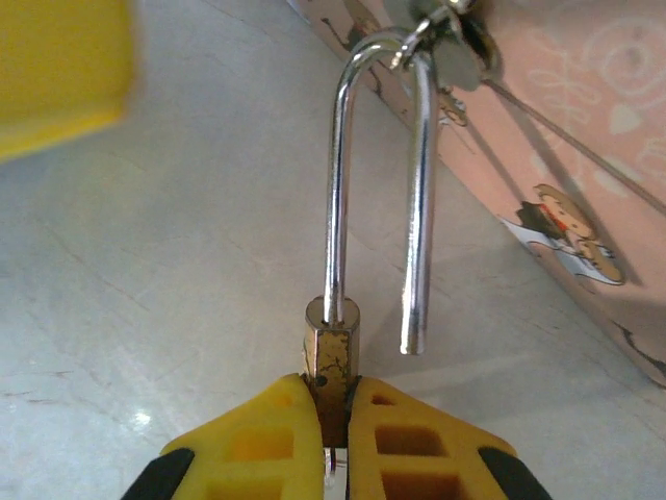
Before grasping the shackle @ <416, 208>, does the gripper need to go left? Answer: Nope.
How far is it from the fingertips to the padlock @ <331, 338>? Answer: The fingertips are 1.9 cm from the padlock @ <331, 338>.
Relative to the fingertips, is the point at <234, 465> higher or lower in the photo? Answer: The point at <234, 465> is lower in the photo.
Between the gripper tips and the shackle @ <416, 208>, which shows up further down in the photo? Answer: In the photo, the gripper tips appear further down.
